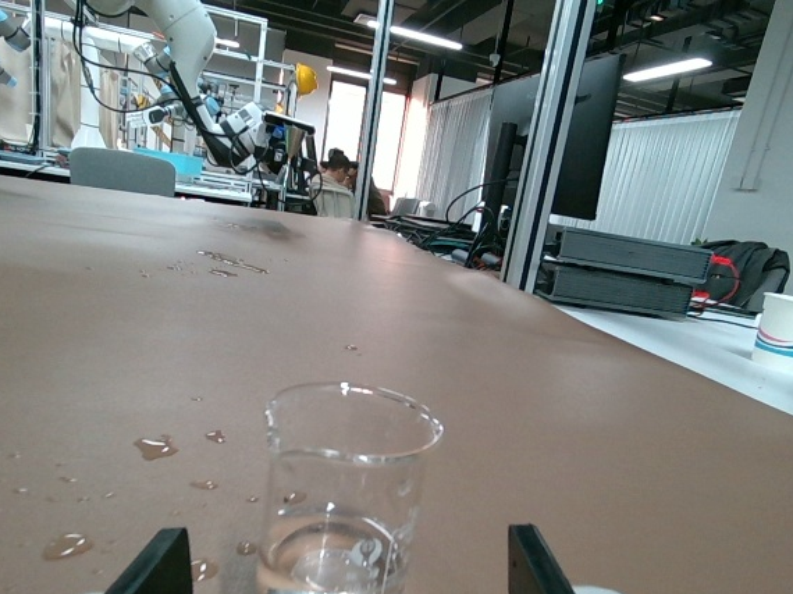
From the lens, the cup near (323,541) is about 0.15 meters away.
